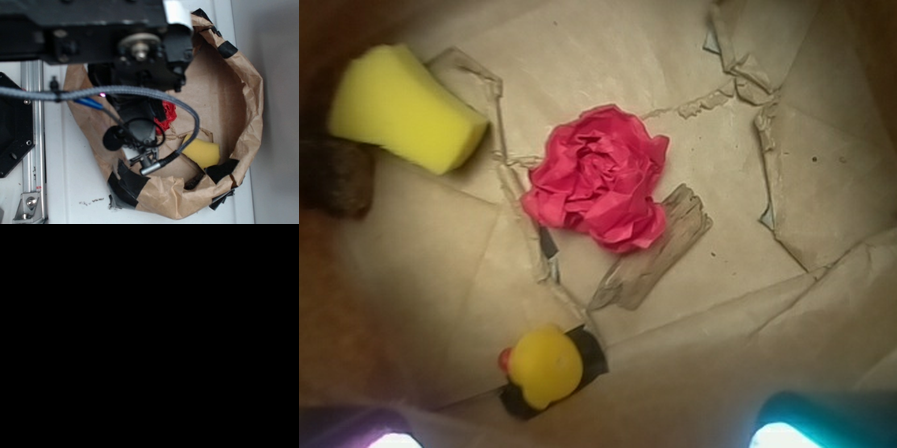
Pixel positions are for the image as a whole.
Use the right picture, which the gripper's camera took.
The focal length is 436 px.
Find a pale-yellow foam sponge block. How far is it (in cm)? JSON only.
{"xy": [406, 108], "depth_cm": 16.9}
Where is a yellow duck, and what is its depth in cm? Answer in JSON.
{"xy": [547, 365], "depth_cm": 19.2}
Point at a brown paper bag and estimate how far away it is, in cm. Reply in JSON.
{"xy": [801, 154], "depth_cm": 18.7}
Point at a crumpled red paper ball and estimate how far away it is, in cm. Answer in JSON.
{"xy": [602, 177], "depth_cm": 16.2}
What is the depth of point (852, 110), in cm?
18.1
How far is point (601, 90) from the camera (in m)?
0.19
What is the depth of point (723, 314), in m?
0.20
